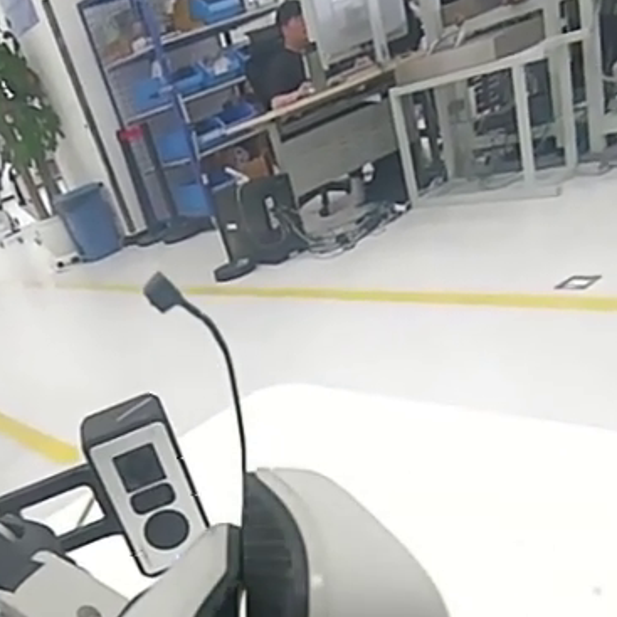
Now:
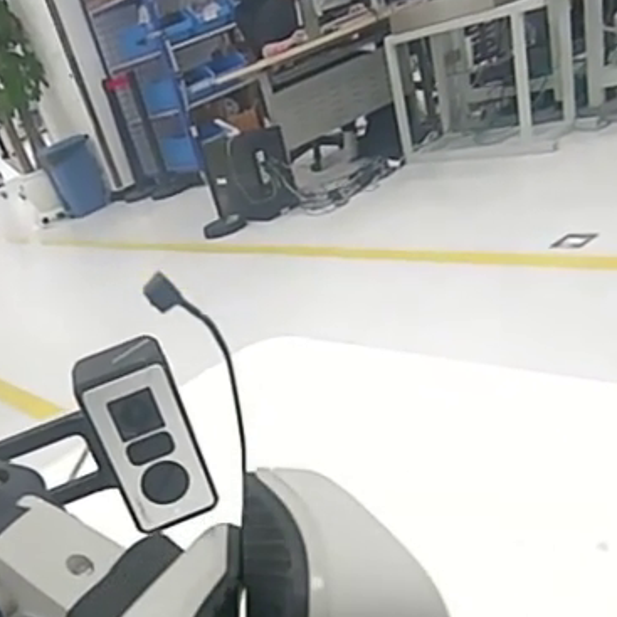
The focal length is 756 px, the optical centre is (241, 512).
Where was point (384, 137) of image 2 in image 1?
[390, 182]
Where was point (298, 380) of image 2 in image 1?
[305, 418]
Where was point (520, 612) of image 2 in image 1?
out of view
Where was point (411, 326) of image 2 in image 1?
[418, 366]
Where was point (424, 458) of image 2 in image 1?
[424, 502]
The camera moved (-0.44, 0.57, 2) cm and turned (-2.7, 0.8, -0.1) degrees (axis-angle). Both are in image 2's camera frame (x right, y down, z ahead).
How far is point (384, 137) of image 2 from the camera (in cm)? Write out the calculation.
Match in image 1: (390, 182)
Lens distortion: small
Corrected for the turn = (390, 182) rotated by (2.7, -0.8, 0.1) degrees = (383, 140)
Parallax in y = 140 - 137 = 3 px, too small to triangulate
Depth by eye ≈ 426.0 cm
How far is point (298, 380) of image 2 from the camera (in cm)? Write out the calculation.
Match in image 1: (305, 418)
Lens distortion: small
Corrected for the turn = (305, 418) rotated by (2.7, -0.8, 0.1) degrees = (295, 382)
Parallax in x = 295 - 298 = -3 px, too small to triangulate
Depth by eye ≈ 75.2 cm
